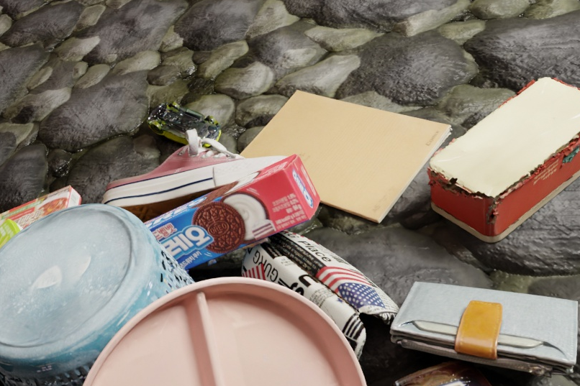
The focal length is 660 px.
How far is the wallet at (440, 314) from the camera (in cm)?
52.4
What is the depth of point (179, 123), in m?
0.847
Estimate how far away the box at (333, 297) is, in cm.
61.7
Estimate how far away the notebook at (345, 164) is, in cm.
76.1
